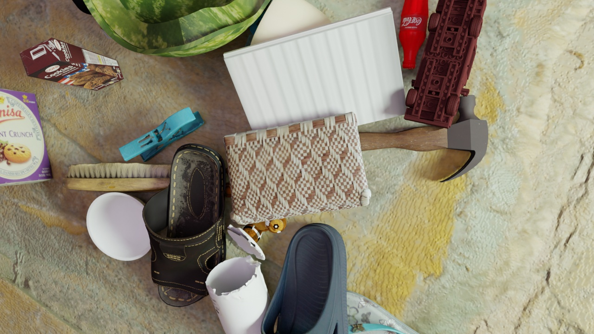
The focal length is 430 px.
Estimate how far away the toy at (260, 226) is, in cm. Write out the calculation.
Edge pixels: (225, 189), (285, 227)
Physical size across the view ≈ 10.2 cm
Size in pixels = √((285 - 225)² + (227 - 189)²) = 71 px
Depth = focal length × physical size / size in pixels = 430 × 10.2 / 71 = 61.8 cm
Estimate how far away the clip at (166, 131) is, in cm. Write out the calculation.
Edge pixels: (123, 159), (198, 112)
Physical size across the view ≈ 13.6 cm
Size in pixels = √((198 - 123)² + (159 - 112)²) = 89 px
Depth = focal length × physical size / size in pixels = 430 × 13.6 / 89 = 65.7 cm
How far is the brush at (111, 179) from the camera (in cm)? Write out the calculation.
Edge pixels: (65, 178), (169, 178)
Physical size across the view ≈ 15.7 cm
Size in pixels = 169 - 65 = 104 px
Depth = focal length × physical size / size in pixels = 430 × 15.7 / 104 = 64.9 cm
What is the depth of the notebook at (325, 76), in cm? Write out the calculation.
Edge pixels: (240, 101), (399, 57)
Physical size across the view ≈ 21.3 cm
Size in pixels = √((399 - 240)² + (101 - 57)²) = 165 px
Depth = focal length × physical size / size in pixels = 430 × 21.3 / 165 = 55.5 cm
